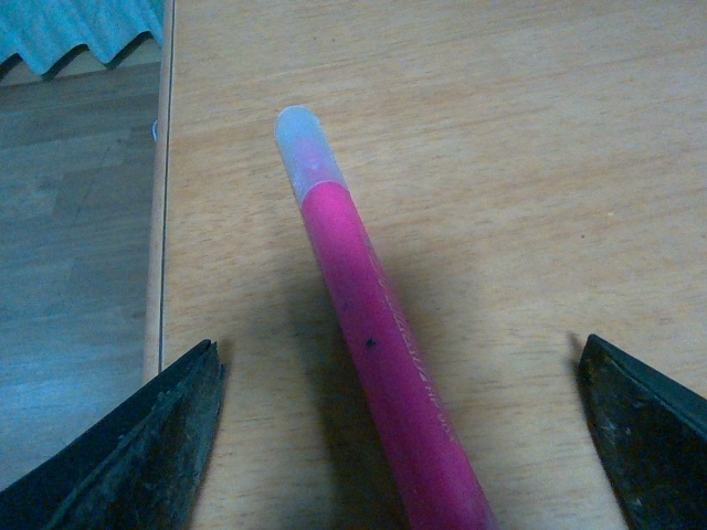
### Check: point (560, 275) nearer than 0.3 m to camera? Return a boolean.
true

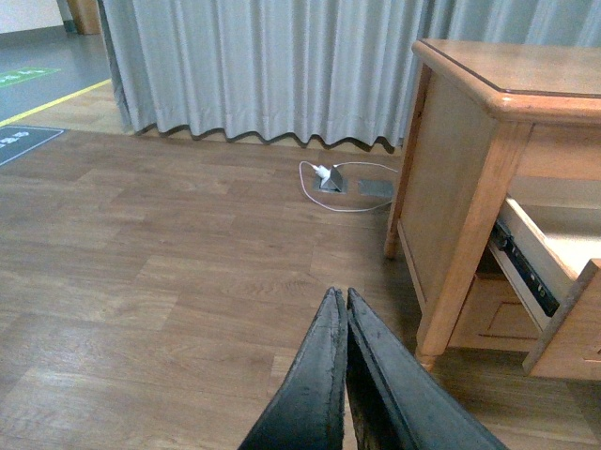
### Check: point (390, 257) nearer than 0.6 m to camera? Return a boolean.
false

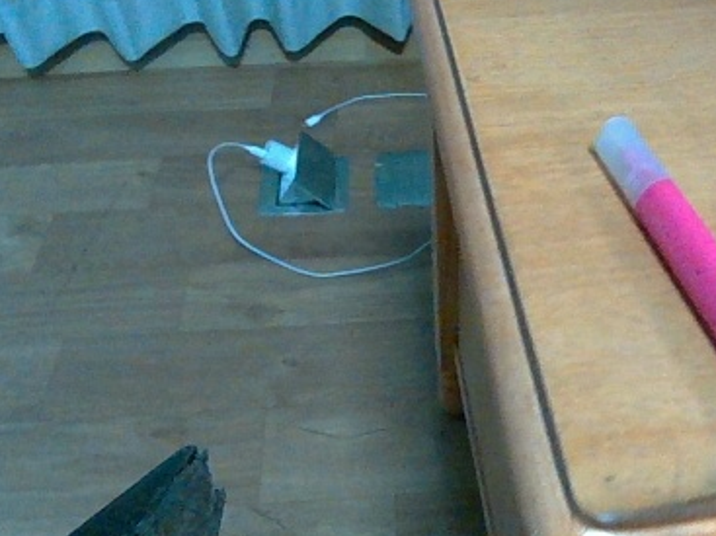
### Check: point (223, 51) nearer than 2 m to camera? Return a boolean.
true

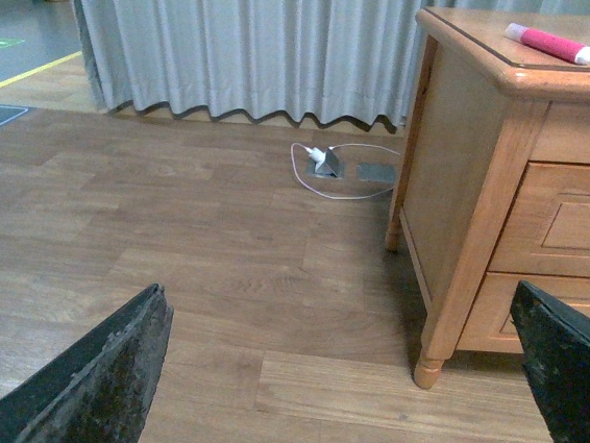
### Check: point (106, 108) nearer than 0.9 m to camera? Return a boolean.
false

